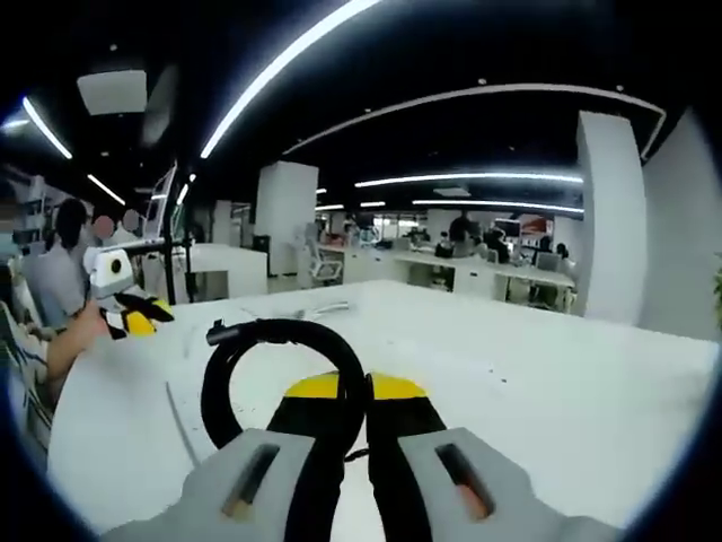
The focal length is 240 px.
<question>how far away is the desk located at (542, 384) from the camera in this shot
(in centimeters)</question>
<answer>Its depth is about 26.8 cm.</answer>
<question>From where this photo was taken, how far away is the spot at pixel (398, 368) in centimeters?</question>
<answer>Roughly 35.9 cm from the viewpoint.</answer>
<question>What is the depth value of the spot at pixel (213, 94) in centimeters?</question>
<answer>Approximately 197.0 cm.</answer>
